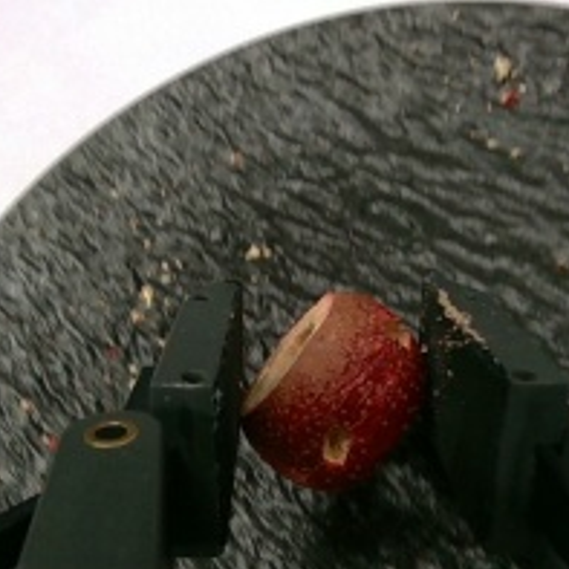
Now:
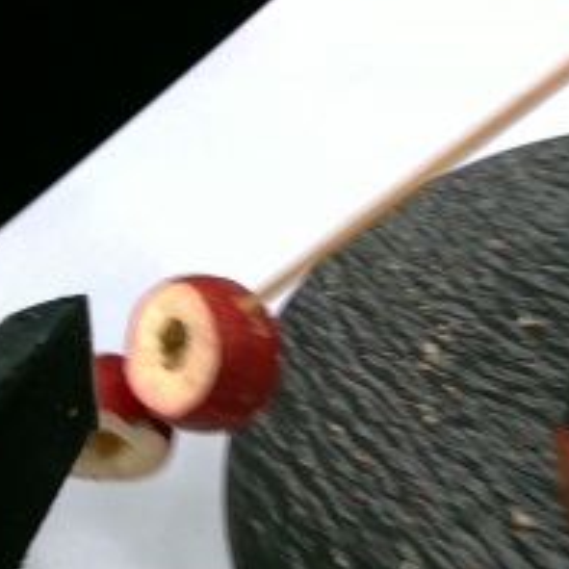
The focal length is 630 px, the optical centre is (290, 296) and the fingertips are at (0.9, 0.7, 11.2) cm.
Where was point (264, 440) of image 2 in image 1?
out of view
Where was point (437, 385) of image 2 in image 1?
[150, 339]
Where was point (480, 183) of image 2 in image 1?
[220, 84]
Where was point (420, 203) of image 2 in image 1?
[150, 112]
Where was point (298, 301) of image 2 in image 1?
out of view
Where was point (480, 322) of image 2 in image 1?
[207, 256]
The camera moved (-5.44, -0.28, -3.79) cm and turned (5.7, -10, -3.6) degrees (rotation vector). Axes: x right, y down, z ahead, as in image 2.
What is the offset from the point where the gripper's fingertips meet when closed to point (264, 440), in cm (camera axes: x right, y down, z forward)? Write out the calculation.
In image 1: out of view, so can't triangulate
Estimated depth ≈ 19.8 cm
Right of the camera = (x − centre x) × depth ÷ focal length = (264 − 290) × 19.8 ÷ 630 = -0.8 cm
Down from the camera = (y − centre y) × depth ÷ focal length = (440 − 296) × 19.8 ÷ 630 = 4.5 cm
From the fingertips = (right, down, depth) − fingertips = (-0.8, 4.5, 19.8) − (0.9, 0.7, 11.2) = (-1.7, 3.8, 8.6) cm
Between the fingers? no
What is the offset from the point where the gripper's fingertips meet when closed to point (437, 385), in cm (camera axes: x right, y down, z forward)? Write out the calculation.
In image 1: (150, 339)
Lens distortion: small
Corrected for the turn = (150, 339) rotated by (-5.7, 10, 3.6) degrees = (257, 396)
Shift in x = 257 − 437 = -180 px
Pixels from centre = 257 − 290 = -33 px
Depth = (focal length × move right − pixels from centre × move ahead) ÷ shift = (630 × (-5.44) − (-33) × (-3.79)) ÷ (-180) = (-3427.2 − 125.07) ÷ (-180) = -3552.27 ÷ (-180) = 19.7 cm
Right of the camera = (x − centre x) × depth ÷ focal length = (437 − 290) × 19.7 ÷ 630 = 4.6 cm
Down from the camera = (y − centre y) × depth ÷ focal length = (385 − 296) × 19.7 ÷ 630 = 2.8 cm
From the fingertips = (right, down, depth) − fingertips = (4.6, 2.8, 19.7) − (0.9, 0.7, 11.2) = (3.7, 2.1, 8.5) cm
Between the fingers? no
